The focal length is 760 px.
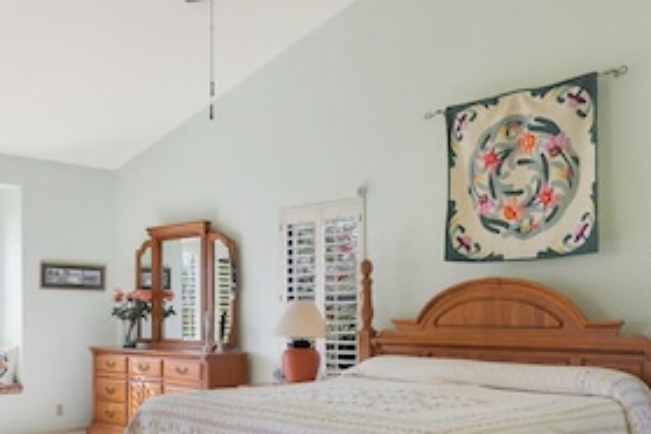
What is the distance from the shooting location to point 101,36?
17.5 feet

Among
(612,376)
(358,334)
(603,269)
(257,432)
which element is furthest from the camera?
(358,334)

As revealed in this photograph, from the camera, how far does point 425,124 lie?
5186 millimetres

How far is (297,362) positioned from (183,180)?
2.39 meters

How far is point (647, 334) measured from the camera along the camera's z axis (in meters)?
4.06

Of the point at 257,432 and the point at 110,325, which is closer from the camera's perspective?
the point at 257,432

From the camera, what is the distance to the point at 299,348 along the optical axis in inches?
210

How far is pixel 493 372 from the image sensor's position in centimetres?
404

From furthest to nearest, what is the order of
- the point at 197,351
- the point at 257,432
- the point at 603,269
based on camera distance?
the point at 197,351 → the point at 603,269 → the point at 257,432

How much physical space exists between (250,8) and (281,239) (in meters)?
1.69

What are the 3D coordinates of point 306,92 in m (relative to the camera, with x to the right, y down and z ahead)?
(-0.15, -0.92, 5.90)

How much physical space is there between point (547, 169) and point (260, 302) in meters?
2.60

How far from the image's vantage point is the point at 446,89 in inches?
201

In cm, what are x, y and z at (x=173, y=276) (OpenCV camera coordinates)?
(-138, 55, 679)

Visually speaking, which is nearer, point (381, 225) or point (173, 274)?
point (381, 225)

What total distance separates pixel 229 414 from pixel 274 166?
3170 millimetres

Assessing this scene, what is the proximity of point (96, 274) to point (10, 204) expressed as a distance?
1.02 m

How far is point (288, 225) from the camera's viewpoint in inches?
234

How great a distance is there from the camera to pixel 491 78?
490 centimetres

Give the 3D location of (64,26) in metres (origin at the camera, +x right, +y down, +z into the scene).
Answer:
(-1.73, -1.23, 5.13)

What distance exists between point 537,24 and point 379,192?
4.76 ft

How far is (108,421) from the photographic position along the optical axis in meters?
6.73

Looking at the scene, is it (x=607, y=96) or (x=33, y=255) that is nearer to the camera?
(x=607, y=96)
